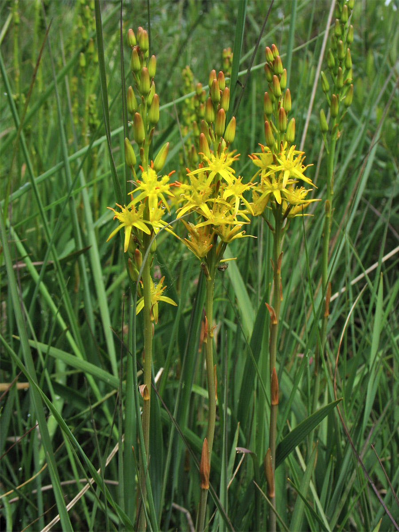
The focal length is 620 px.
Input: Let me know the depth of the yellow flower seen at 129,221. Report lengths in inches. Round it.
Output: 7 inches
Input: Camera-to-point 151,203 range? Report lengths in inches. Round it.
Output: 7 inches
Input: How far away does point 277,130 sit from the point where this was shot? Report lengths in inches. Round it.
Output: 8 inches
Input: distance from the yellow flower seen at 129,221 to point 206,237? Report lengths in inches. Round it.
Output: 1 inch
